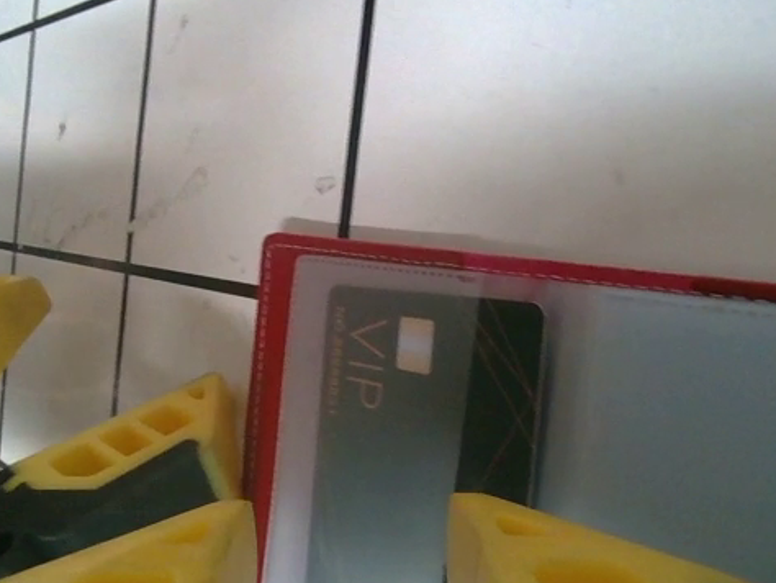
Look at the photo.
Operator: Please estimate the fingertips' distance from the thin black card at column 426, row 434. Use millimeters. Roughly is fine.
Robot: That's about 45 millimetres.
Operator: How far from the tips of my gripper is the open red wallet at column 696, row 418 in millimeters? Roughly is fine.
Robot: 59 millimetres, roughly.
